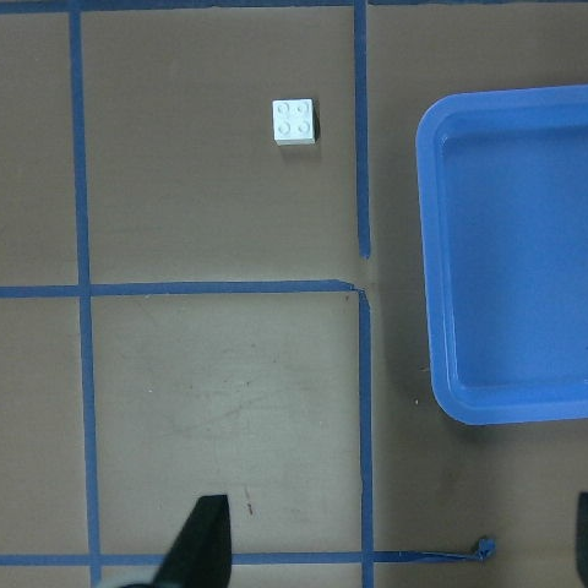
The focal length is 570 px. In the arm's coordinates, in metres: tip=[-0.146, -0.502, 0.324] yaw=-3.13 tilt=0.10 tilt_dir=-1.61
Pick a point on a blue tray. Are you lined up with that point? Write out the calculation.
Blue tray: at (586, 208)
Going straight down, the gripper lands at: (378, 358)
Gap right in the image ≈ 0.179 m
Gap up in the image ≈ 0.124 m
Image right, in the arm's axes = (cos(yaw), sin(yaw)) = (cos(-3.13), sin(-3.13)) = (-1.000, -0.012)
Image up, in the arm's axes = (-sin(yaw), cos(yaw)) = (0.012, -1.000)
Move = gap right × image right + gap up × image up = 0.179 × (-1.000, -0.012) + 0.124 × (0.012, -1.000) = (-0.178, -0.126) m
Target = tip + move = (-0.146, -0.502) + (-0.178, -0.126) = (-0.324, -0.628) m
Length of the move = √((-0.178)² + (-0.126)²) = 0.218 m
Lined up (within 0.02 m)? 0.218 ≥ 0.02, so no
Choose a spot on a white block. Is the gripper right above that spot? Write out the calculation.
White block: at (292, 115)
Going straight down, the gripper lands at: (378, 358)
Gap right in the image ≈ -0.066 m
Gap up in the image ≈ 0.202 m
Image right, in the arm's axes = (cos(yaw), sin(yaw)) = (cos(-3.13), sin(-3.13)) = (-1.000, -0.012)
Image up, in the arm's axes = (-sin(yaw), cos(yaw)) = (0.012, -1.000)
Move = gap right × image right + gap up × image up = -0.066 × (-1.000, -0.012) + 0.202 × (0.012, -1.000) = (0.068, -0.201) m
Target = tip + move = (-0.146, -0.502) + (0.068, -0.201) = (-0.078, -0.703) m
Length of the move = √(0.068² + (-0.201)²) = 0.212 m
Lined up (within 0.02 m)? 0.212 ≥ 0.02, so no
